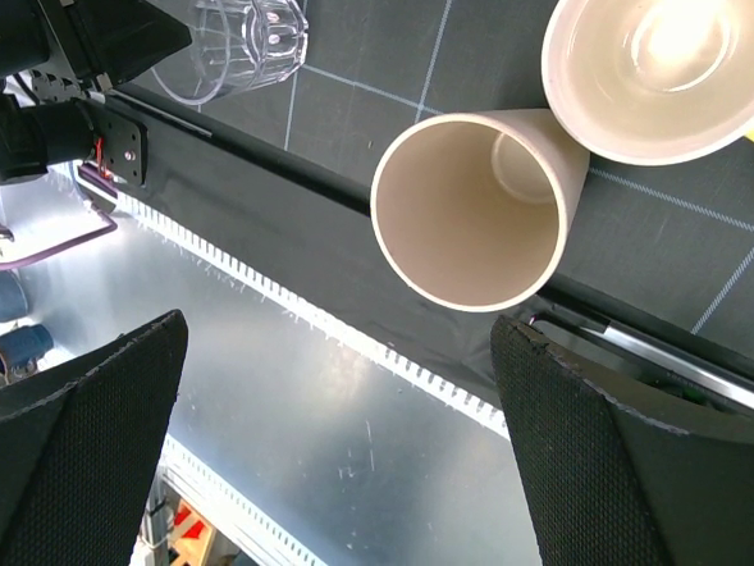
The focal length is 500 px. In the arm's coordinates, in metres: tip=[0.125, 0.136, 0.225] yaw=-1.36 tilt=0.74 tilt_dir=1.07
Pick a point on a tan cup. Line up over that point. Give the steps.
Tan cup: at (474, 200)
Spot straight below the gripper: (537, 173)
Gap right in the picture ≈ -0.022 m
Gap up in the picture ≈ -0.011 m
Picture right, in the arm's axes = (cos(yaw), sin(yaw)) = (cos(-1.36), sin(-1.36)) = (0.209, -0.978)
Picture up, in the arm's axes = (-sin(yaw), cos(yaw)) = (0.978, 0.209)
Move = gap right × picture right + gap up × picture up = -0.022 × (0.209, -0.978) + (-0.011) × (0.978, 0.209) = (-0.015, 0.019) m
Target = tip + move = (0.125, 0.136) + (-0.015, 0.019) = (0.110, 0.155) m
Distance to move = √((-0.015)² + 0.019²) = 0.024 m
Already lined up (within 0.02 m)? 0.024 ≥ 0.02, so no
